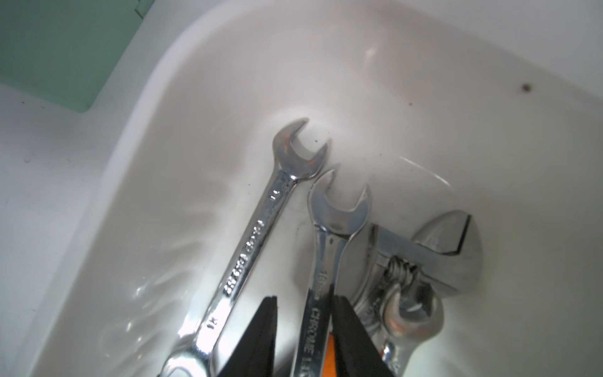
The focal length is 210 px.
In the image seen by the wrist camera, must the arm shift upward or downward to aim at the large wrench at (189, 359)?
[A] up
[B] down
Answer:
[B] down
Sideways adjustment for the large wrench at (189, 359)?
[A] 2.3 in to the right
[B] 2.3 in to the left
Answer:
[B] 2.3 in to the left
